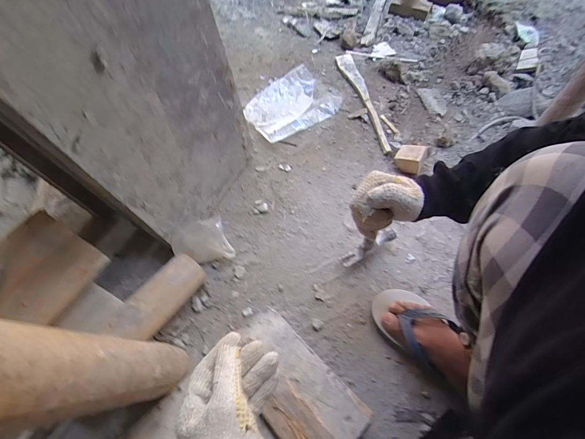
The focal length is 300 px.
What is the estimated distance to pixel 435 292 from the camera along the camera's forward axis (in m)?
0.595

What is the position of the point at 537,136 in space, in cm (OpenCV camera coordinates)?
(28.0, -9.5, 34.2)

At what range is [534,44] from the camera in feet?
2.970

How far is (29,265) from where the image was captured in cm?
48.2

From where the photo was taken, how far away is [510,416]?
209mm

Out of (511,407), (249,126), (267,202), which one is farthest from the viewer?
(249,126)

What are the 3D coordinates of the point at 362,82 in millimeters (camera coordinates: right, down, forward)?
(197, -387, 846)

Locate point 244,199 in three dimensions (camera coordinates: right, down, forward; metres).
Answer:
(-0.109, -0.045, 0.684)

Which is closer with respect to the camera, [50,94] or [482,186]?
[50,94]

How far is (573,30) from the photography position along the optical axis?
1.032 m

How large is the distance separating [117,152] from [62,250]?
0.748ft

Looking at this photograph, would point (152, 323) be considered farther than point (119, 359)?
Yes

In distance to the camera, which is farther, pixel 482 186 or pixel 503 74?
pixel 503 74

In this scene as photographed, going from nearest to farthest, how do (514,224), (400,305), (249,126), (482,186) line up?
1. (514,224)
2. (482,186)
3. (400,305)
4. (249,126)

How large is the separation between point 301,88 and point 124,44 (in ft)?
1.870

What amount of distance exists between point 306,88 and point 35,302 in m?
0.770

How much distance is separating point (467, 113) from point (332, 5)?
62.4 cm

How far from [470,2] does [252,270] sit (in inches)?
47.41

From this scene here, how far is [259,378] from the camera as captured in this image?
0.307 m

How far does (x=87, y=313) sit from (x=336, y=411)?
413mm

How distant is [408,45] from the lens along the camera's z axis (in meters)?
0.939

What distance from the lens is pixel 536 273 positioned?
26.1 cm

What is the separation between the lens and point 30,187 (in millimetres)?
677
